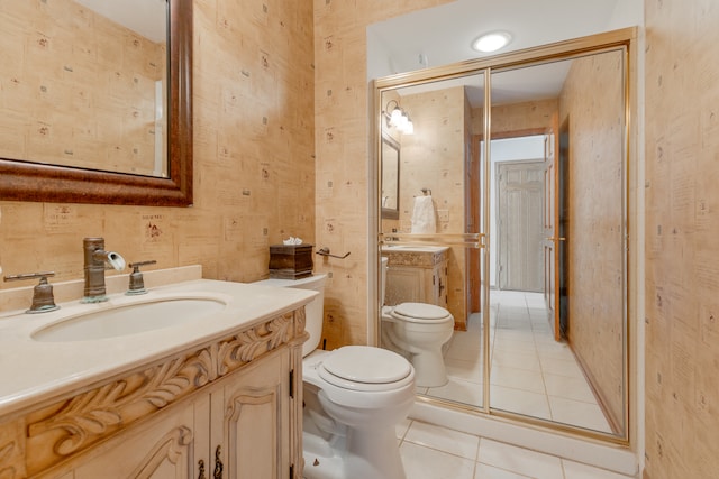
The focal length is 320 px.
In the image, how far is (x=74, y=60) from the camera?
95cm

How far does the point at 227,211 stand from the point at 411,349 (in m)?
1.31

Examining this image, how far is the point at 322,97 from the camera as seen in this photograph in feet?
6.70

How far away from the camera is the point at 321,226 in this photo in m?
2.05

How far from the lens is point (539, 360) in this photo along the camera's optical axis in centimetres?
182

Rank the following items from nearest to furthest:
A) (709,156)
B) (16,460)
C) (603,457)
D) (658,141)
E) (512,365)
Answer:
(16,460), (709,156), (658,141), (603,457), (512,365)

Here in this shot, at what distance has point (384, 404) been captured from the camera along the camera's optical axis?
1192mm

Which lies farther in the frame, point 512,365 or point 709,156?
point 512,365

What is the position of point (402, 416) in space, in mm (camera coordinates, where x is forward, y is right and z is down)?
(1279, 171, 700)

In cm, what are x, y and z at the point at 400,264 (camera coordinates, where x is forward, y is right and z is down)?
(201, 25, 15)

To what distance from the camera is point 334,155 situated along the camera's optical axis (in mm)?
2018

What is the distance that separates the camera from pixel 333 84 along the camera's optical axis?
6.60ft

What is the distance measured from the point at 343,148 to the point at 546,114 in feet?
3.85

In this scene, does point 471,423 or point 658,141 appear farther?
point 471,423

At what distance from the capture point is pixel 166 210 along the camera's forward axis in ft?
3.95

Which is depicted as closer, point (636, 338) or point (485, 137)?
point (636, 338)

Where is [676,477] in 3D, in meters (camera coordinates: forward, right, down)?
(1.08, 1.05, 0.79)

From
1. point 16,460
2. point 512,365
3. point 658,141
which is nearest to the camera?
point 16,460

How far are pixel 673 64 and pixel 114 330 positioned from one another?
1966 millimetres

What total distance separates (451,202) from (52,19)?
5.74ft

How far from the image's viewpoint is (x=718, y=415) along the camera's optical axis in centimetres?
86

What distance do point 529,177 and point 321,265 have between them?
1.32 m

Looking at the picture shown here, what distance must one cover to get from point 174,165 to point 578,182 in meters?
2.03
